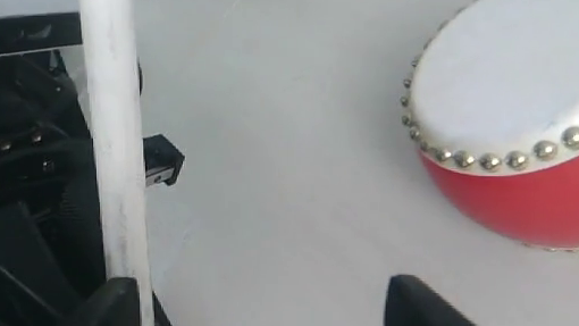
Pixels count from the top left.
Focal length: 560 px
**Question:** Is the drum @ (x=526, y=92) still farther away than 6 cm along the line the tool tip is pointing? Return JSON.
**Answer:** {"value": true}

**Question:** how far left-right is the drum @ (x=526, y=92) relative to the hand
Measure in cm. Return JSON. Use signs: + is right.
**Answer:** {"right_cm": 11.7}

**Question:** As seen by the hand camera, should the hand move up or down to line up on the drum @ (x=526, y=92)? Return JSON.
**Answer:** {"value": "up"}

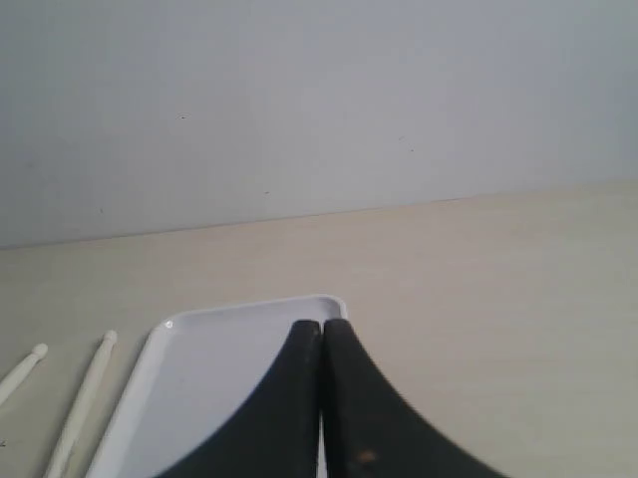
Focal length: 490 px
**Question:** Is the tray @ (x=199, y=383) still farther away than 40 cm along the line the tool tip is pointing? Return JSON.
**Answer:** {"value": false}

**Question:** how far left-right is the tray @ (x=199, y=383) relative to the hand
Measure in cm. Return JSON. Positive means right.
**Answer:** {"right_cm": -9.8}

**Question:** As seen by the hand camera, should the hand move up or down to line up on the tray @ (x=199, y=383)? Return JSON.
**Answer:** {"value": "down"}

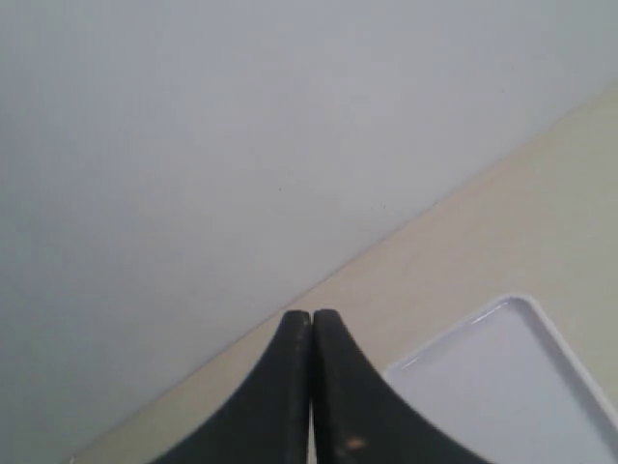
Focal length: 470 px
**Question:** Is the tray @ (x=502, y=387) still farther away than 50 cm along the line the tool tip is pointing? Return JSON.
**Answer:** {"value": false}

**Question:** how far left-right is the tray @ (x=502, y=387) relative to the hand
Measure in cm. Return JSON. Count right as positive.
**Answer:** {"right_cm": 16.6}

**Question:** As seen by the hand camera, should the hand move up or down to line up on the tray @ (x=502, y=387)? Return JSON.
**Answer:** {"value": "down"}

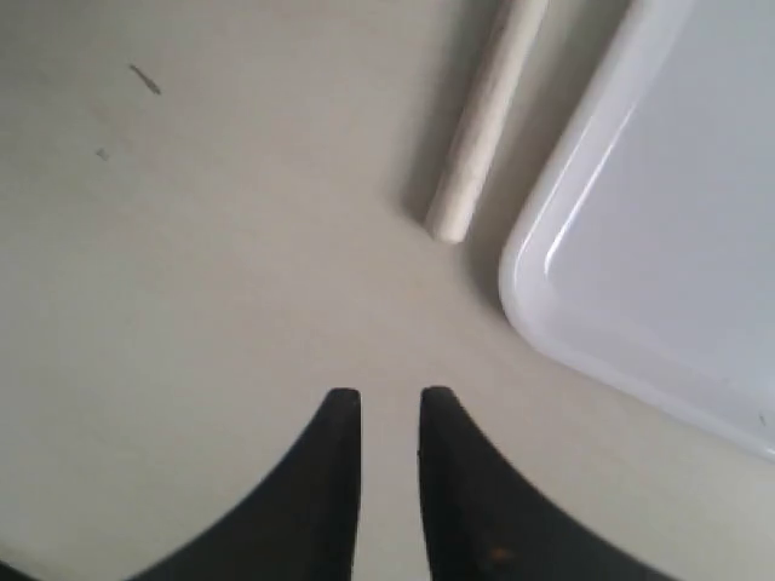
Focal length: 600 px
**Question:** Is the loose drumstick @ (x=484, y=120) still farther away than 5.6 cm along the line the tool tip is pointing? Return JSON.
**Answer:** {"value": true}

**Question:** how far left-right is the loose drumstick @ (x=484, y=120) relative to the hand
Measure in cm. Return JSON. Count right as positive.
**Answer:** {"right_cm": 3.3}

**Question:** As seen by the hand camera, should the hand move up or down to line up on the loose drumstick @ (x=484, y=120)? Return JSON.
**Answer:** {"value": "up"}

